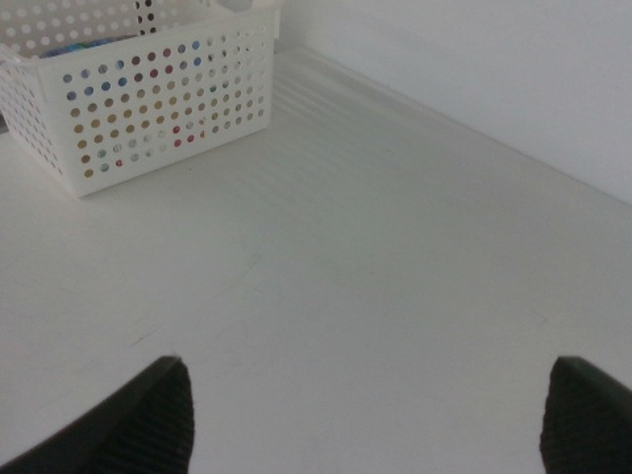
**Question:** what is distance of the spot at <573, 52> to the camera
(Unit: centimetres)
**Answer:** 60.1 cm

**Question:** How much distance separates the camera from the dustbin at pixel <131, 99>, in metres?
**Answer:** 0.558 m

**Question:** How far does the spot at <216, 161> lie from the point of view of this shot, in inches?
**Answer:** 25.7 in

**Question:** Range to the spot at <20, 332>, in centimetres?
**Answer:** 46.4 cm

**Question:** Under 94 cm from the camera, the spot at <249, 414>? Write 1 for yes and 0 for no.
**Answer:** 1

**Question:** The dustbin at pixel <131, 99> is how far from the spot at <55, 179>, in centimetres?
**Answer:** 12.4 cm

